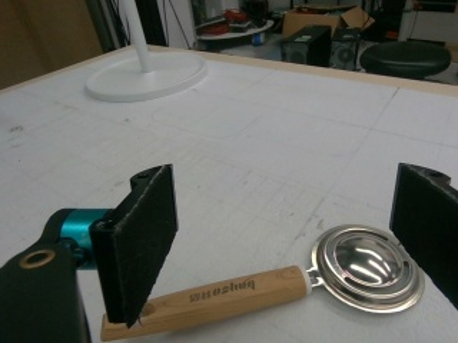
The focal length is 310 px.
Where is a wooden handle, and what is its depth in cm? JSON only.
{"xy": [206, 303], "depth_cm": 18.2}
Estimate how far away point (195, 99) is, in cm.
46.1
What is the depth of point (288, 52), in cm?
180.9
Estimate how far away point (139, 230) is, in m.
0.07
